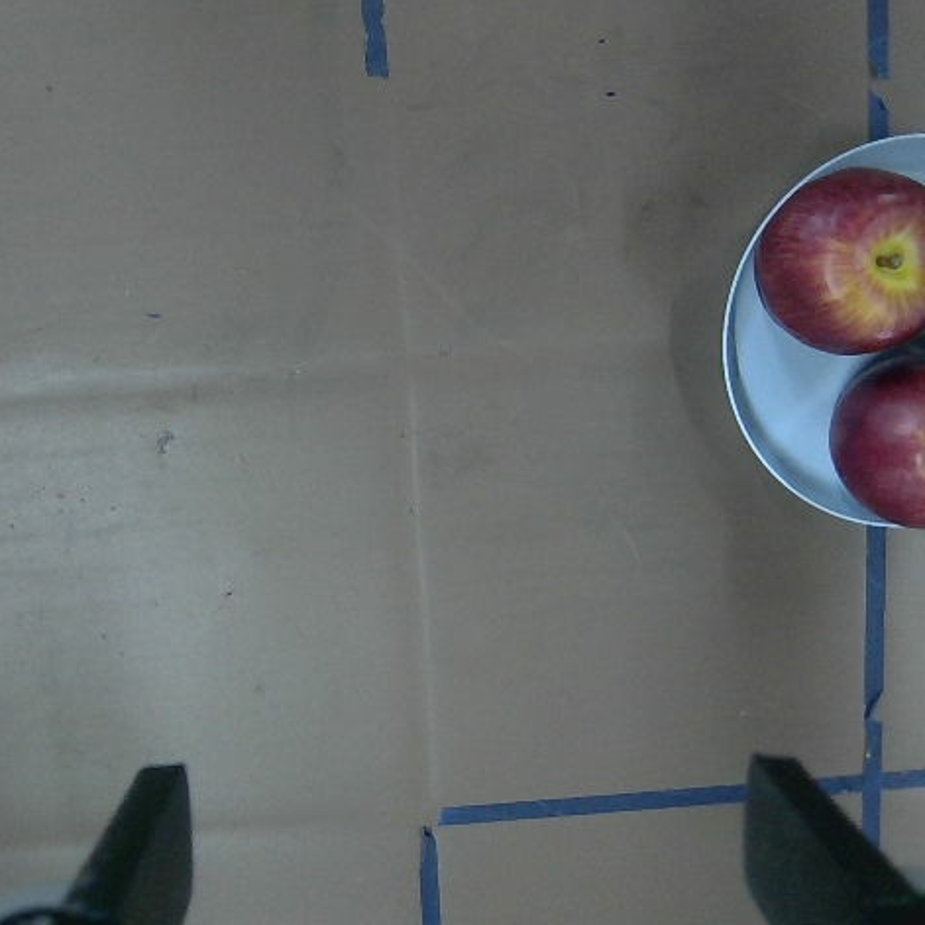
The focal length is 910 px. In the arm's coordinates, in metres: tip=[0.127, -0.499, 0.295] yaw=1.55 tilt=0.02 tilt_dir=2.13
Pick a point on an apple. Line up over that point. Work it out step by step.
Apple: pixel (859, 252)
Going straight down, the gripper lands at: (414, 521)
Error right in the picture ≈ 0.182 m
Error up in the picture ≈ 0.120 m
Picture right, in the arm's axes = (cos(yaw), sin(yaw)) = (cos(1.55), sin(1.55)) = (0.021, 1.000)
Picture up, in the arm's axes = (-sin(yaw), cos(yaw)) = (-1.000, 0.021)
Move = error right * picture right + error up * picture up = 0.182 * (0.021, 1.000) + 0.120 * (-1.000, 0.021) = (-0.116, 0.185) m
Target = tip + move = (0.127, -0.499) + (-0.116, 0.185) = (0.011, -0.314) m
Length of the move = sqrt((-0.116)^2 + 0.185^2) = 0.218 m
Lined up before the move (within 0.02 m)? 0.218 >= 0.02, so no
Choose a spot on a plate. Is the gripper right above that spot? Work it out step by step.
Plate: pixel (786, 383)
Going straight down, the gripper lands at: (414, 521)
Error right in the picture ≈ 0.183 m
Error up in the picture ≈ 0.066 m
Picture right, in the arm's axes = (cos(yaw), sin(yaw)) = (cos(1.55), sin(1.55)) = (0.021, 1.000)
Picture up, in the arm's axes = (-sin(yaw), cos(yaw)) = (-1.000, 0.021)
Move = error right * picture right + error up * picture up = 0.183 * (0.021, 1.000) + 0.066 * (-1.000, 0.021) = (-0.062, 0.184) m
Target = tip + move = (0.127, -0.499) + (-0.062, 0.184) = (0.065, -0.315) m
Length of the move = sqrt((-0.062)^2 + 0.184^2) = 0.194 m
Lined up (within 0.02 m)? 0.194 >= 0.02, so no
